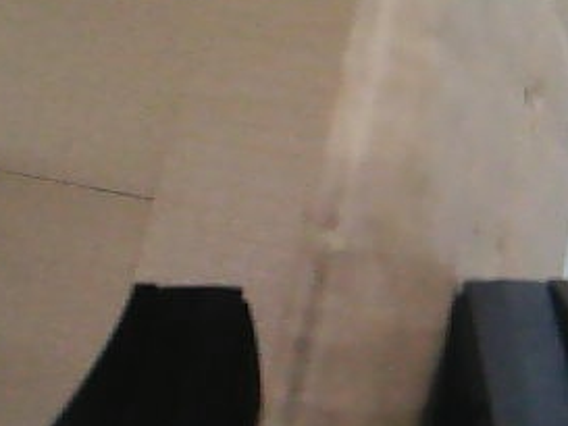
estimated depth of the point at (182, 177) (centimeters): 36.2
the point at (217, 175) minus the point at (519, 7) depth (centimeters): 22.1
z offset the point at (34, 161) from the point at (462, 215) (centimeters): 26.5
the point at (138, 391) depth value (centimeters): 9.3
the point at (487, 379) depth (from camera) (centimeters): 9.3
